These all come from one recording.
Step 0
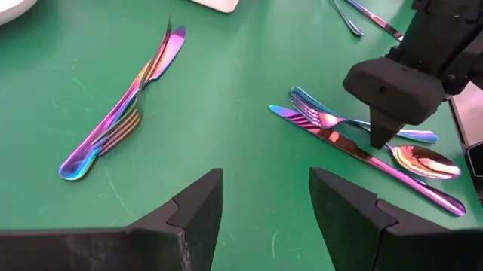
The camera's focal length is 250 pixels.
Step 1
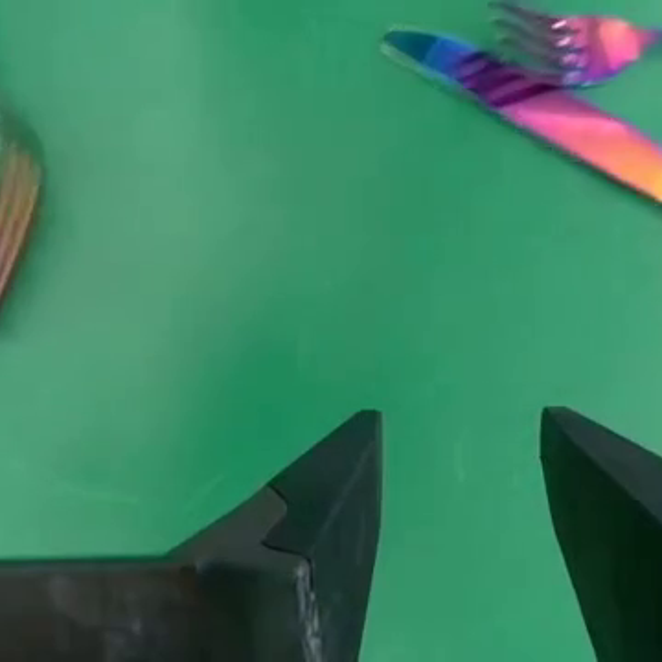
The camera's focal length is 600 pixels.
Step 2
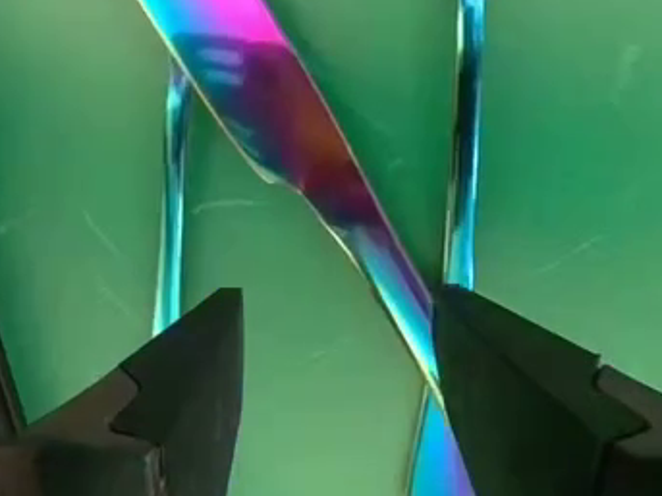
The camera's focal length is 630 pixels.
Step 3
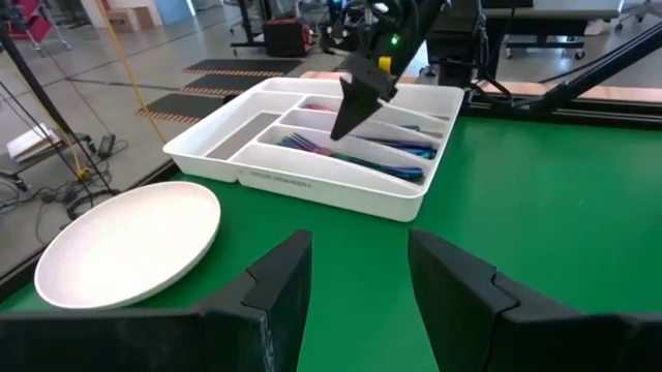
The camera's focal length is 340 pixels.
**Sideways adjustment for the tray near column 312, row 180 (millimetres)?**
left: 37mm

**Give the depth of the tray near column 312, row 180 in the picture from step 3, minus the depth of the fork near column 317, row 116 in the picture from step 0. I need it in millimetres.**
108mm

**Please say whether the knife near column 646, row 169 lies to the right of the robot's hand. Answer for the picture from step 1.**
yes

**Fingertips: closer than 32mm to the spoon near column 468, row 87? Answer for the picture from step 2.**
no

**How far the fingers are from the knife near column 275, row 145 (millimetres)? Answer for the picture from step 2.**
34mm

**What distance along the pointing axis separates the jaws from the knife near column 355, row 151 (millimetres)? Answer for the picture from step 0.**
150mm

